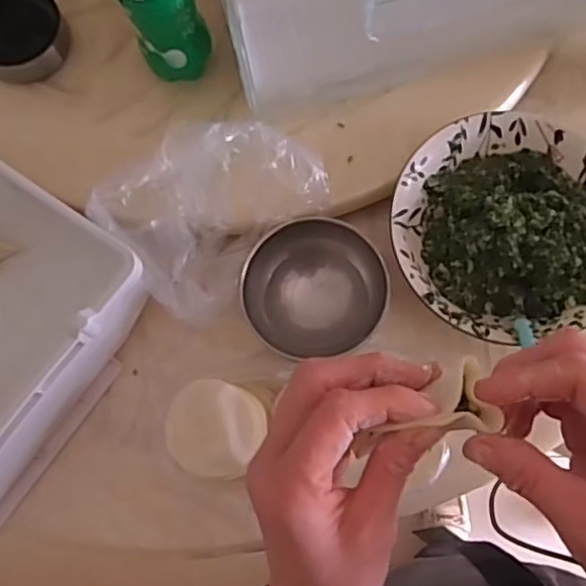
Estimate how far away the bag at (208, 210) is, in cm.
54.0
